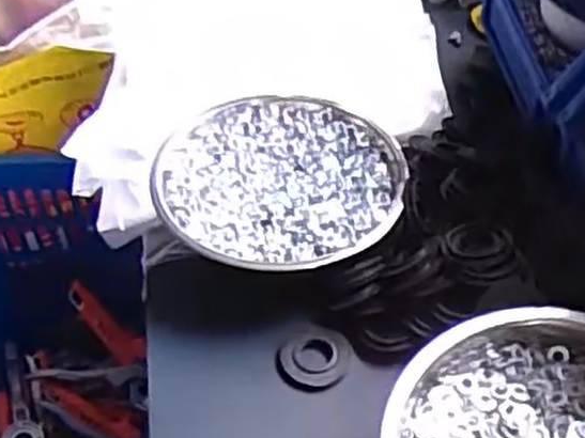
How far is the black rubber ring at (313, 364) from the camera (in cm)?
53.4
